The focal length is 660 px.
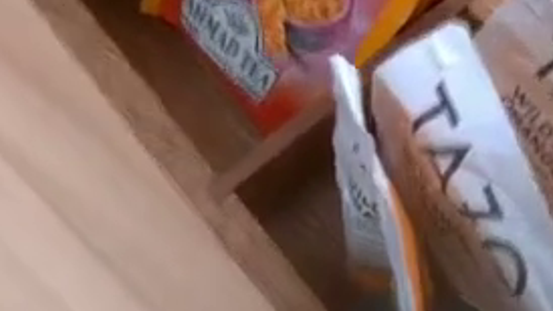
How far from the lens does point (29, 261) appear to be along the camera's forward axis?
0.18 meters

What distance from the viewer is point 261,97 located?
0.544ft

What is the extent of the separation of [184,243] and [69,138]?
1.77 inches

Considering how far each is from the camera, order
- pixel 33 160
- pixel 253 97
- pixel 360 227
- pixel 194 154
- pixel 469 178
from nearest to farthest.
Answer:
pixel 469 178, pixel 360 227, pixel 194 154, pixel 253 97, pixel 33 160

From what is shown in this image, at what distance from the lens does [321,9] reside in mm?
147

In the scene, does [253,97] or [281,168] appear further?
[253,97]

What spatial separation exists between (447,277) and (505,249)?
16mm

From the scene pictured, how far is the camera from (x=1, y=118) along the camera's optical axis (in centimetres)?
19.6

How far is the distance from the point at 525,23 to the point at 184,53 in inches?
4.31

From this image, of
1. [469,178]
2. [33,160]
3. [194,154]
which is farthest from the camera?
[33,160]

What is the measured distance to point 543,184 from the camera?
104 millimetres

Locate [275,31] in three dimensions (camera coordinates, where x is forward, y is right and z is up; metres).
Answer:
(0.157, 0.000, 0.029)

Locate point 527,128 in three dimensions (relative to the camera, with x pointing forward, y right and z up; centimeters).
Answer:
(10.3, 4.1, 0.4)

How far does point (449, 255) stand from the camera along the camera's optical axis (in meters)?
0.10

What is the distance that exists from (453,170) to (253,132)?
94mm

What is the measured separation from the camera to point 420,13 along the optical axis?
0.14 metres

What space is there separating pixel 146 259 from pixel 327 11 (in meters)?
0.08

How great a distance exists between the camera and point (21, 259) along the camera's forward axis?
184mm

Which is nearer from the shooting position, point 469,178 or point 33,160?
point 469,178

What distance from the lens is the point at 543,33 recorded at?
10.1 centimetres

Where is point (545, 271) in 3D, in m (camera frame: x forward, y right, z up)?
(0.086, 0.038, -0.016)

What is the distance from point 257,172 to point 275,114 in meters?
0.03

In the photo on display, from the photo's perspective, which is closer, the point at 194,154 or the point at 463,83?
the point at 463,83
